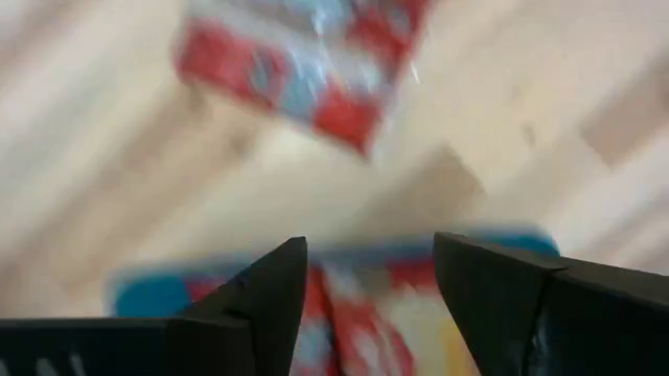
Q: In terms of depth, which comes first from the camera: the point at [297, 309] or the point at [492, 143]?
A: The point at [297, 309] is closest.
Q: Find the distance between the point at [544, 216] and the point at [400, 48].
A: Roughly 6.4in in a straight line.
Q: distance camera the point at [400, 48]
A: 10.0in or so.
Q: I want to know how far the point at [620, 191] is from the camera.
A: Somewhere near 9.5in.
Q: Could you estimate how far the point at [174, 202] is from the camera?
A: Roughly 10.8in.
